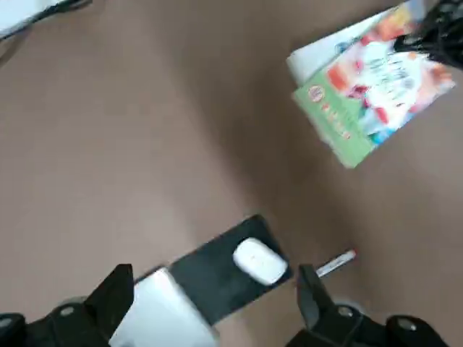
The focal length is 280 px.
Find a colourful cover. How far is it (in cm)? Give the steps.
Pixel: (357, 100)
Endpoints: (319, 132), (416, 53)
Span in the image = sqrt((416 - 319)^2 + (132 - 53)^2) = 125 px
True span ≈ 21.9 cm
Distance from the camera = focal length * true span / span in the image = 280 * 21.9 / 125 = 49.1 cm
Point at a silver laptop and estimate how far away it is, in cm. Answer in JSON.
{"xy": [163, 318], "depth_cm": 56.3}
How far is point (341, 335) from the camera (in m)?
0.08
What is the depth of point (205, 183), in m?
0.54
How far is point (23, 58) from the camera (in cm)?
46.7
